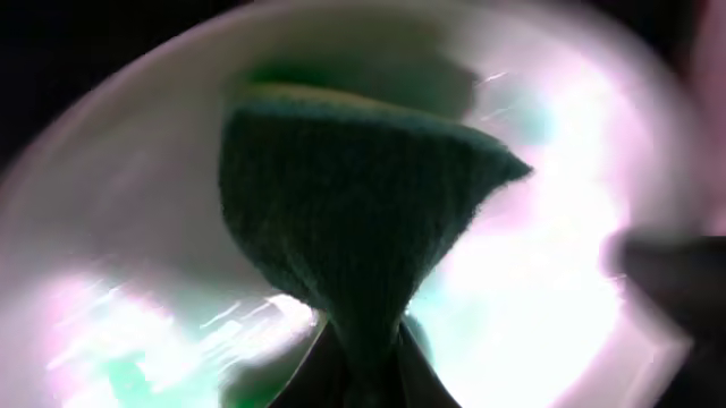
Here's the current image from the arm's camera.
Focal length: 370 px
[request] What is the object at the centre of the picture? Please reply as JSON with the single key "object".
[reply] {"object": "dark green sponge or cloth"}
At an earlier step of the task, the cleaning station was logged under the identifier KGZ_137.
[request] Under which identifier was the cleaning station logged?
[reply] KGZ_137
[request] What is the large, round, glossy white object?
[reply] A plate or shallow dish
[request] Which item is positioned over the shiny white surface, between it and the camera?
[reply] The dark green, soft-looking item
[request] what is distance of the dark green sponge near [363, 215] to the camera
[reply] about 3.2 inches
